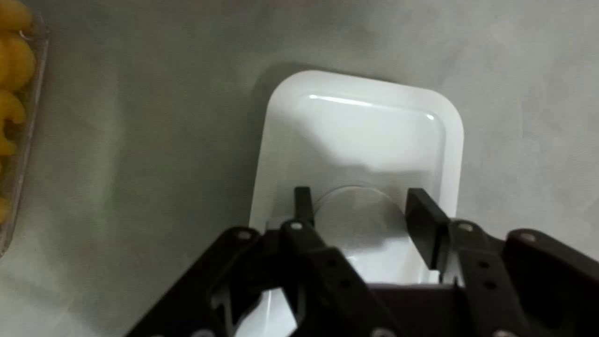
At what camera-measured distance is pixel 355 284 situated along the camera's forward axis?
88mm

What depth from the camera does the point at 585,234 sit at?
22.9 centimetres

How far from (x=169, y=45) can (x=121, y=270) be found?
0.134 metres

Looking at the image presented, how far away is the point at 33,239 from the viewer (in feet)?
0.634

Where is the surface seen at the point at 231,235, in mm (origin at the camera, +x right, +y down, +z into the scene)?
(-23, 22, 116)

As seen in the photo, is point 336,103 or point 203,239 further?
point 203,239

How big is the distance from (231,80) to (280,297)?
0.412 ft

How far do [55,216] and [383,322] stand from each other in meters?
0.198

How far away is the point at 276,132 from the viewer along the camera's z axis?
0.171 meters

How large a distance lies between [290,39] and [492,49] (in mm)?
131

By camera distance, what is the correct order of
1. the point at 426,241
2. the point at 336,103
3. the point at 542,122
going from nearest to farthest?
1. the point at 426,241
2. the point at 336,103
3. the point at 542,122

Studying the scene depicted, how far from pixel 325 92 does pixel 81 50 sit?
14.2cm

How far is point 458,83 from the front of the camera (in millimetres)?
220

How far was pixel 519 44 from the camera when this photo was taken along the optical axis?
224 millimetres

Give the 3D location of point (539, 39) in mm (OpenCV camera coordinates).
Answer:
(157, -86, 226)

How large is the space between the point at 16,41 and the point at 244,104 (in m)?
0.119

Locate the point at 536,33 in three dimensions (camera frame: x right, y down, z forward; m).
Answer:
(0.154, -0.089, 0.225)

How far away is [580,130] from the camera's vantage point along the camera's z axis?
0.750 ft

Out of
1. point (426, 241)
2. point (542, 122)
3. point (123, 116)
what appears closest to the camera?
point (426, 241)

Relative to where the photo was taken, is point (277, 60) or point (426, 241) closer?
point (426, 241)

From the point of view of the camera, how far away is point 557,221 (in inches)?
8.93

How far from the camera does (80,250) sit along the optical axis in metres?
0.196

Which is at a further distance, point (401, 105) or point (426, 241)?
point (401, 105)
